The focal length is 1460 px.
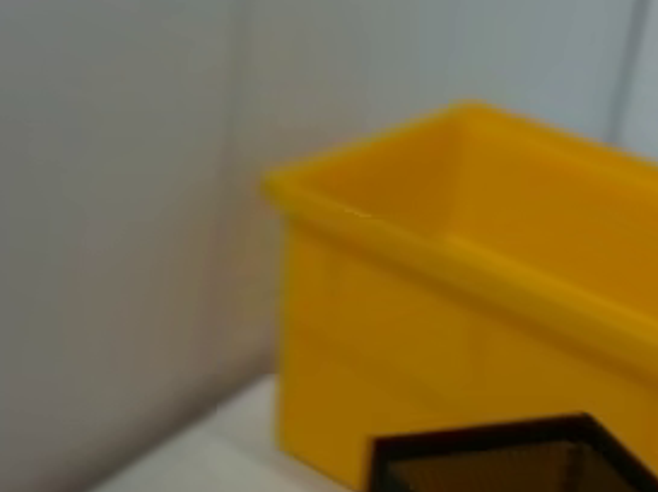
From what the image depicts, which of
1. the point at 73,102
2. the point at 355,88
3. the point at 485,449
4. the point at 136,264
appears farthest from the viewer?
the point at 355,88

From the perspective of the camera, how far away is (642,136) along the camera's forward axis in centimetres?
90.3

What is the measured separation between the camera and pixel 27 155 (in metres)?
0.466

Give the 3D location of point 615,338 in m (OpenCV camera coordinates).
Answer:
(0.087, 0.028, 0.459)

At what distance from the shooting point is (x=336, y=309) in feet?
1.741

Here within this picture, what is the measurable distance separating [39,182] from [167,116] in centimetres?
6.5

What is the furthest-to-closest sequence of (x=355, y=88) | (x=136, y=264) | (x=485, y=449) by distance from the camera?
(x=355, y=88) > (x=136, y=264) > (x=485, y=449)

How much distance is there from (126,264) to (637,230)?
0.200m

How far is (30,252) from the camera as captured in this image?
19.07 inches

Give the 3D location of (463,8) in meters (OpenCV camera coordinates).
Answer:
(0.063, -0.111, 0.689)

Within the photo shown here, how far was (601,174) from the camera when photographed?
58.8cm

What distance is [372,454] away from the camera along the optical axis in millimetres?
397

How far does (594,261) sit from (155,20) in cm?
21.1

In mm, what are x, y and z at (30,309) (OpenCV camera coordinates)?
(-102, 22, 495)

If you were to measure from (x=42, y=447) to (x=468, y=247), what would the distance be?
0.206 m

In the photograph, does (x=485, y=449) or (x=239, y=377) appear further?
(x=239, y=377)

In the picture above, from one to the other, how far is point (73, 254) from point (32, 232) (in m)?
0.025

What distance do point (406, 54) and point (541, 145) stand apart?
8.7 cm

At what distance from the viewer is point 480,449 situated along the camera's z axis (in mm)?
419

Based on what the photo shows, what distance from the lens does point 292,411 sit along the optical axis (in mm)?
565

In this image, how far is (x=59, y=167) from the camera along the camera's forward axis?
0.481 metres

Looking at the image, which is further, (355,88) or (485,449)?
(355,88)
